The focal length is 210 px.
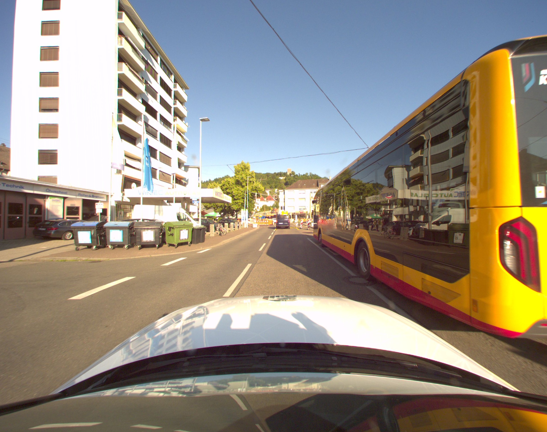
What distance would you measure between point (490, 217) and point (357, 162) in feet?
12.6

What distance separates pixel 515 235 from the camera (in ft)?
6.36

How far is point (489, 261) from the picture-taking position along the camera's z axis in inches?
78.7

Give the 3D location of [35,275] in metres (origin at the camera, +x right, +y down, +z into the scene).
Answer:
(-6.74, 1.65, 6.03)

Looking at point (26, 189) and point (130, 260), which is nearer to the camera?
point (130, 260)

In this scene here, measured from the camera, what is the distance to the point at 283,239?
15.5 meters

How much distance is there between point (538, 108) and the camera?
6.15 ft

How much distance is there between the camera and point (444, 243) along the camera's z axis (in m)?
2.42

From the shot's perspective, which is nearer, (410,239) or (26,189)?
(410,239)

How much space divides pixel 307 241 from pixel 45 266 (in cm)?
1177

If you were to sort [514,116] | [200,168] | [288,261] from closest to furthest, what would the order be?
1. [514,116]
2. [288,261]
3. [200,168]

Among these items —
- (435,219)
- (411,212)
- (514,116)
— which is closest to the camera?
(514,116)

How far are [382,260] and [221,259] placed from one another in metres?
5.60

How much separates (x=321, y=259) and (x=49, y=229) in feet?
60.3

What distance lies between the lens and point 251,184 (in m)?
46.7

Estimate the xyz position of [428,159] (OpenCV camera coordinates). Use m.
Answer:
(2.45, -0.88, 3.26)

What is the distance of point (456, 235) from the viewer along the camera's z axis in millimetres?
2261

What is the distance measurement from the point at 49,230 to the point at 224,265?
15.8m

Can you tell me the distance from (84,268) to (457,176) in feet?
36.1

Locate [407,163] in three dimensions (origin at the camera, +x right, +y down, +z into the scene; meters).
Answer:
(2.23, -0.87, 3.45)

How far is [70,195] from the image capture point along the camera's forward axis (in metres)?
17.6

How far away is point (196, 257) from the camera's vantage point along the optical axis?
338 inches

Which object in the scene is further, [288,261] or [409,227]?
[288,261]
